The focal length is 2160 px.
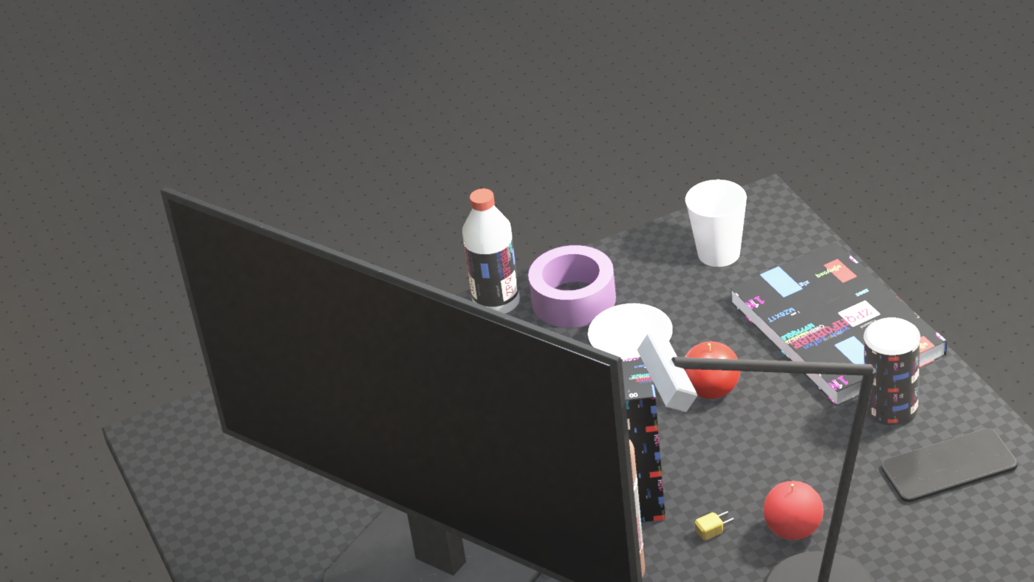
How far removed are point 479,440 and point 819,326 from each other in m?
0.633

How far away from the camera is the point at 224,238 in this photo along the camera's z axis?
7.638 ft

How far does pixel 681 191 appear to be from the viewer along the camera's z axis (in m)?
4.264

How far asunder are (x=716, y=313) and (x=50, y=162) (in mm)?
2176

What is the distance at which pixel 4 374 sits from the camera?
4.043 metres

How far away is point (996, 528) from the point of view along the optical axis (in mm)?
2469

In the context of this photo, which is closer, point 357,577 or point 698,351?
point 357,577

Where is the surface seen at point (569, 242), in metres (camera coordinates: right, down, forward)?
(0.102, -0.094, 4.176)

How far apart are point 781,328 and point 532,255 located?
146.2 centimetres

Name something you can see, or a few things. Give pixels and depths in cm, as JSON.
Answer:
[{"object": "phone", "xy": [948, 464], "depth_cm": 254.2}]

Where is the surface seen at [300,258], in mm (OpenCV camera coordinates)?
(-227, -34, 2266)

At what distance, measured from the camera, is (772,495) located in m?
2.468

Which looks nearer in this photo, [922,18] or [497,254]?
[497,254]

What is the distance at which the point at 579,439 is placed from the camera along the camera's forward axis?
7.108 ft

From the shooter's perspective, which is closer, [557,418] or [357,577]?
[557,418]

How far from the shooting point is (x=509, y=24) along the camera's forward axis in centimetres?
479.6

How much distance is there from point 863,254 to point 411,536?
1745 millimetres

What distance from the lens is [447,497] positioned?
2374 mm
